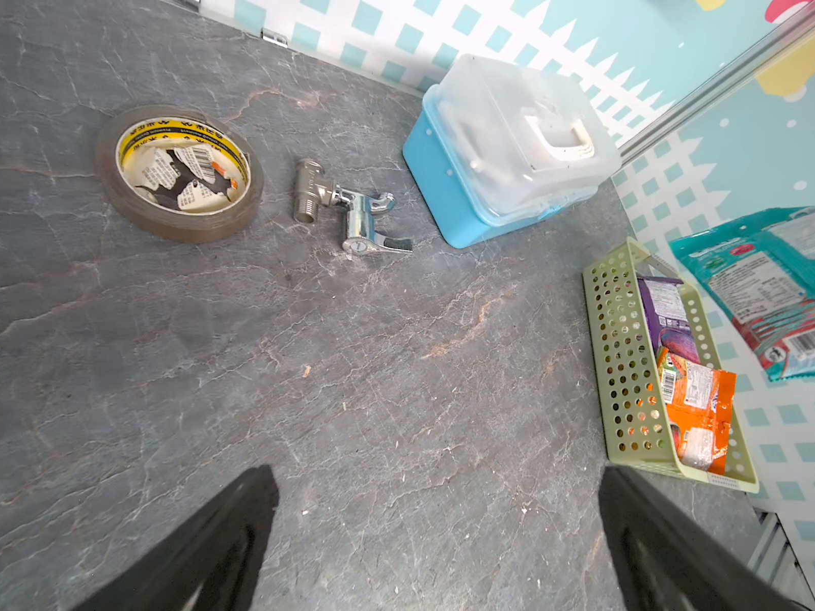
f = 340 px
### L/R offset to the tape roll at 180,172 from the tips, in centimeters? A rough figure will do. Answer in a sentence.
It comes to 19 centimetres to the left.

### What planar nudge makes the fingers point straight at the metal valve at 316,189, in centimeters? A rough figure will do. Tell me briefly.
Approximately 10 centimetres to the left and 3 centimetres up.

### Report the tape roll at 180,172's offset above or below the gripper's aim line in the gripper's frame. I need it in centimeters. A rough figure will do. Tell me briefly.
Just 5 centimetres up.

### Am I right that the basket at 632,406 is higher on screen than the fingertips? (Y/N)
Y.

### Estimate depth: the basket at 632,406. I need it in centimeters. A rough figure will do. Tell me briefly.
Estimated at 41 centimetres.

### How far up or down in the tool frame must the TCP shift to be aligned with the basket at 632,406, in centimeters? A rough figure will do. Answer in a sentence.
The gripper's vertical error to the basket at 632,406, expressed in its own frame, is 21 centimetres down.

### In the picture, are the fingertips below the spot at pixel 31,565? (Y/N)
N.

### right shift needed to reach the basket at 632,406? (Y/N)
Y.

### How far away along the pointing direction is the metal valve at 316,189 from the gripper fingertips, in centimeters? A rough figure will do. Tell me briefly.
25 centimetres forward.

